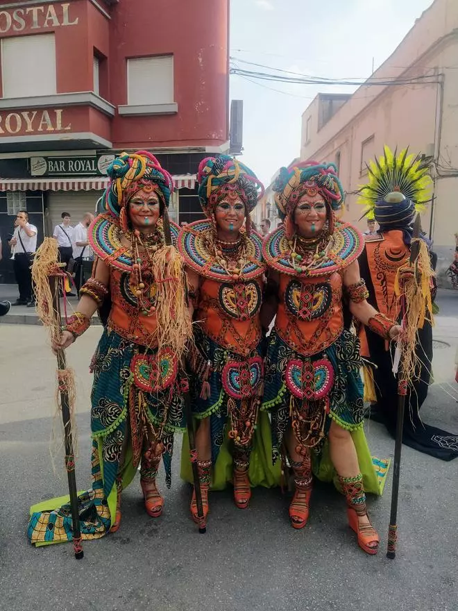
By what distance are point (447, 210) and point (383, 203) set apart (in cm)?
981

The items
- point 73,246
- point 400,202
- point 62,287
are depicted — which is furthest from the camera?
point 73,246

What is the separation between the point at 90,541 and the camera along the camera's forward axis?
2324mm

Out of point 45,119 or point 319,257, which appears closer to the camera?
point 319,257

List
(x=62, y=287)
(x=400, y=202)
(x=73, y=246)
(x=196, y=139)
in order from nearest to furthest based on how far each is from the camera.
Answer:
1. (x=62, y=287)
2. (x=400, y=202)
3. (x=73, y=246)
4. (x=196, y=139)

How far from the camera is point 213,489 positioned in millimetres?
2807

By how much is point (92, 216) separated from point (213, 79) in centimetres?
430

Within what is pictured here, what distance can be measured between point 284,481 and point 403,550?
2.49 ft

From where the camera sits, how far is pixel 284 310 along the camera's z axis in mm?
2430

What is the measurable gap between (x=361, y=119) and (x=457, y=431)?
16.3 m

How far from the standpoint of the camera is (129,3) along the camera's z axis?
34.2ft

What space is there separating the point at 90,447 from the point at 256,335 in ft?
5.77

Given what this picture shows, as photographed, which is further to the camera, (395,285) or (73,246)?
(73,246)

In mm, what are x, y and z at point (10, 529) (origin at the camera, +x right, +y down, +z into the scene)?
(-1189, 1215, 2420)

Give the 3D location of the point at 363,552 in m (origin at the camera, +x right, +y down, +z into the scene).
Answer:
(0.68, 1.24, 2.24)

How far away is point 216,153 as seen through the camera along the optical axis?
10.7 m

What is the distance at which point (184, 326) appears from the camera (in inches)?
84.4

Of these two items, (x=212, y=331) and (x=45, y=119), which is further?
(x=45, y=119)

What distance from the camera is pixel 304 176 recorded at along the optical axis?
230 cm

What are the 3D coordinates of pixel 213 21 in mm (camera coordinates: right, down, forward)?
(-357, -6481, 10188)

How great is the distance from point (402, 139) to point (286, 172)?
13362 millimetres

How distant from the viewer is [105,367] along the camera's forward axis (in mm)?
2324

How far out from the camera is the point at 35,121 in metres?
10.3
